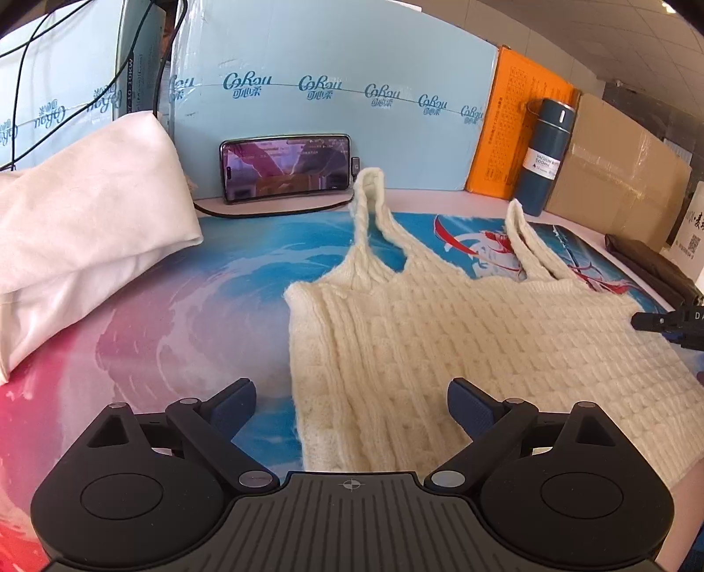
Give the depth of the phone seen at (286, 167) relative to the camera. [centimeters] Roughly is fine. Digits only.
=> 36
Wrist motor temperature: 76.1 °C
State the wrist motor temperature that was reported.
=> The wrist motor temperature is 76.1 °C.
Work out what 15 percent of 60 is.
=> It is 9.
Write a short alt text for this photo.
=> A cream knitted top with straps lies on a colourful mat in front of an open black gripper, with boxes, a phone and a dark bottle behind it.
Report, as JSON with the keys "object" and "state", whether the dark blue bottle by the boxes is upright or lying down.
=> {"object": "dark blue bottle", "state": "upright"}
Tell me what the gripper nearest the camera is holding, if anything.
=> The gripper's jaws are open and it isn't holding anything.
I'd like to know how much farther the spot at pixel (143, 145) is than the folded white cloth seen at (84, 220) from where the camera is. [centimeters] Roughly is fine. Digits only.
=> 5
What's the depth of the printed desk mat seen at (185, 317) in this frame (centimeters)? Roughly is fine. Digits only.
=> 19
